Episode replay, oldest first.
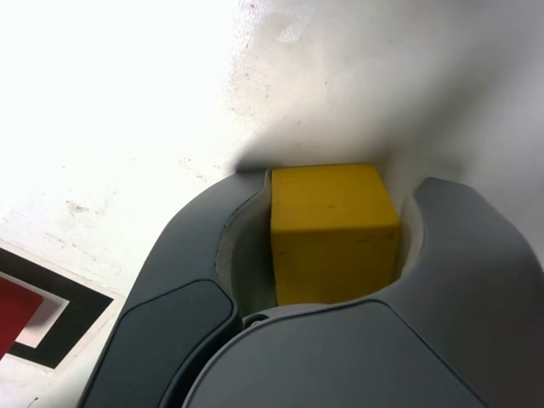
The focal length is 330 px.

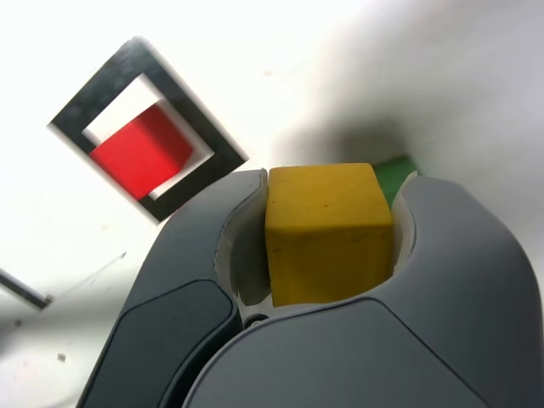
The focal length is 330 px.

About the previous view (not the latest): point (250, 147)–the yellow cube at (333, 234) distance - 50 millimetres
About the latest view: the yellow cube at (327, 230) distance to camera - 99 millimetres
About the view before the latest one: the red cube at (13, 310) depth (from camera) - 168 millimetres
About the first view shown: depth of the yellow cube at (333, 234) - 100 millimetres
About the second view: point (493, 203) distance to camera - 246 millimetres
